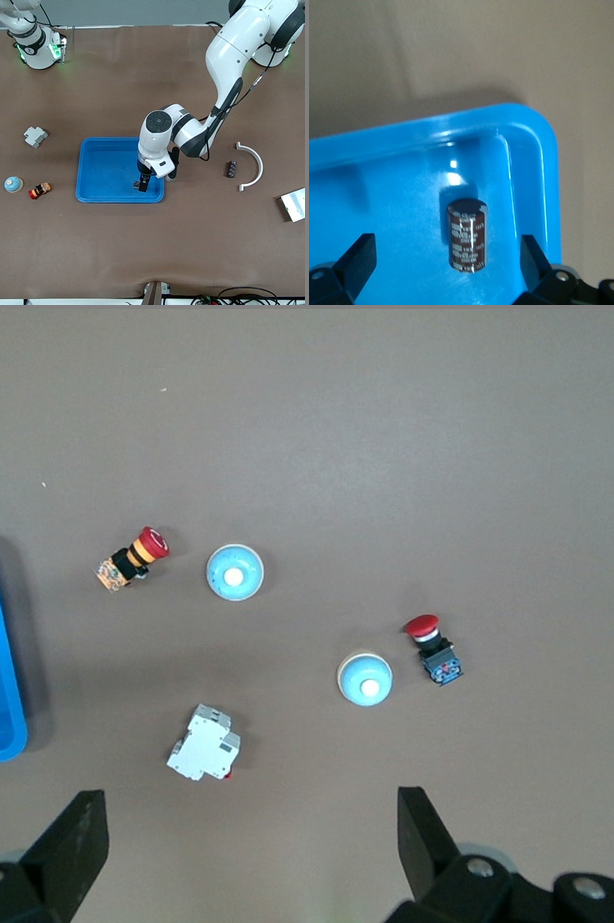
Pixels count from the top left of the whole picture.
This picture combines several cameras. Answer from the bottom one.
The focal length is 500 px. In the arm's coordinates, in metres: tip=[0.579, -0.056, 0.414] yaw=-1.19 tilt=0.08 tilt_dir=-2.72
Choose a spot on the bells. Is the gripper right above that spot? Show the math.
Bells: pixel (235, 573)
Where the gripper would land: (270, 600)
Offset right in the picture ≈ -0.035 m
Offset up in the picture ≈ 0.036 m
Picture right, in the arm's axes = (cos(yaw), sin(yaw)) = (cos(-1.19), sin(-1.19)) = (0.372, -0.928)
Picture up, in the arm's axes = (-sin(yaw), cos(yaw)) = (0.928, 0.372)
Move = offset right × picture right + offset up × picture up = -0.035 × (0.372, -0.928) + 0.036 × (0.928, 0.372) = (0.020, 0.046) m
New position = tip + move = (0.579, -0.056) + (0.020, 0.046) = (0.599, -0.010) m
Length of the move = √(0.020² + 0.046²) = 0.050 m
Lined up (within 0.02 m)? 0.050 ≥ 0.02, so no
